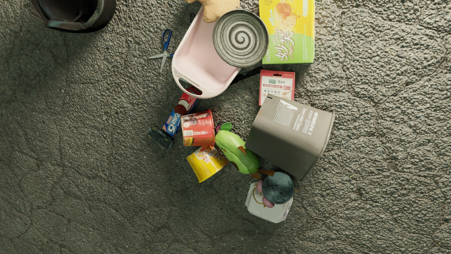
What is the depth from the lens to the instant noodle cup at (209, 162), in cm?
123.7
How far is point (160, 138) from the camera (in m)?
1.30
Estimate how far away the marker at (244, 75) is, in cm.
110.4
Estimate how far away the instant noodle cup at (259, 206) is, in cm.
126.6
